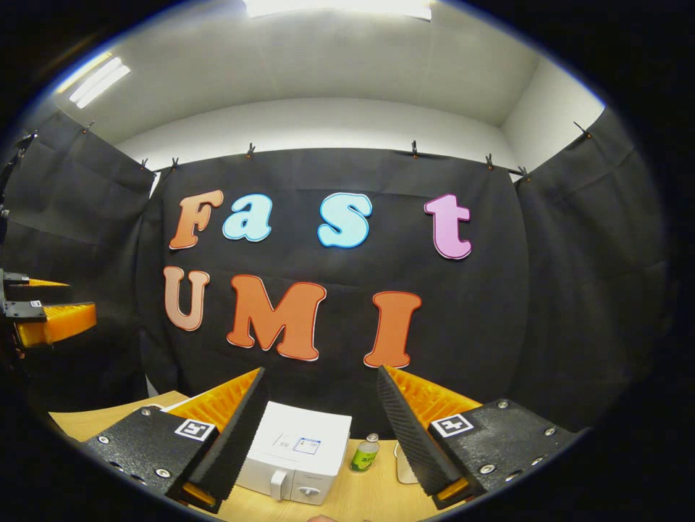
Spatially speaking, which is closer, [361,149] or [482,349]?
[482,349]

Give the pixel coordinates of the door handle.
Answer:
(278, 484)

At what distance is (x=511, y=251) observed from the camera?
28.92 inches

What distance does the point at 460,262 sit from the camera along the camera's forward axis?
73.5cm

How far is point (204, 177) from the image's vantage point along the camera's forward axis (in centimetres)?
86.8

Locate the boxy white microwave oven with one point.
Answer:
(295, 452)

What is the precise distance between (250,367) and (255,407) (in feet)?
2.385

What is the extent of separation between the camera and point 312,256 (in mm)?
762

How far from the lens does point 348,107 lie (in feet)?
3.904

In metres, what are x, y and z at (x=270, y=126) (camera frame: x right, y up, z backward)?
(-0.445, 0.955, -1.148)

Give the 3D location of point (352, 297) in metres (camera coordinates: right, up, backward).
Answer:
(0.016, -0.131, -0.722)

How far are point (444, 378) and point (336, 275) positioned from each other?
554 millimetres

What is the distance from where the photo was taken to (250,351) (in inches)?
27.20

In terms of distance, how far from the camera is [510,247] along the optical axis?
738 mm

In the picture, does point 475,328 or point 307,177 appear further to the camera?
point 307,177

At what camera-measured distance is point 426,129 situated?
1186 millimetres

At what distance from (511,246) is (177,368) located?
1.504m

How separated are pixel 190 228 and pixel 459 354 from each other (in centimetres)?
117.2

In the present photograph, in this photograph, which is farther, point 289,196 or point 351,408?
point 289,196
